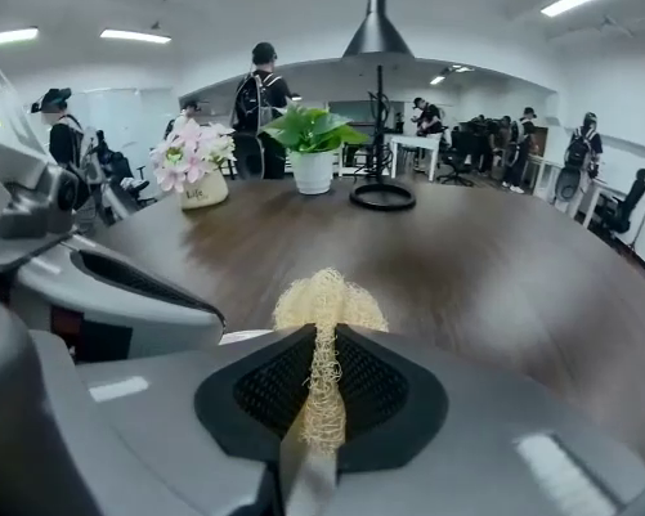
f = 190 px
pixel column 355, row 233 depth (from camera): 10.7 in
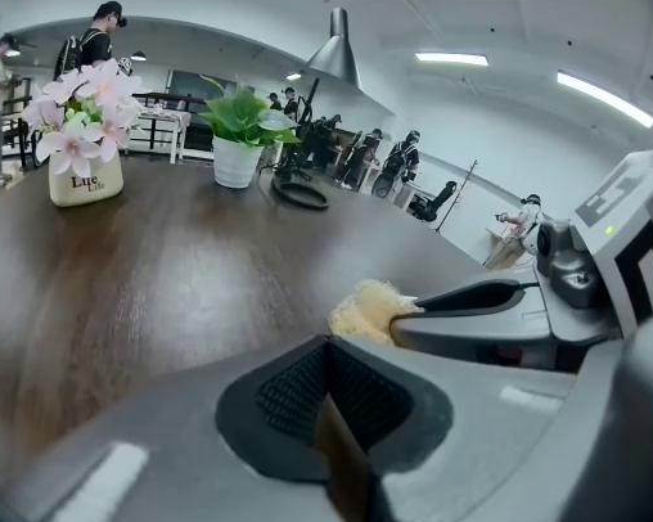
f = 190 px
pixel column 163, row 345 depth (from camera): 4.2 in
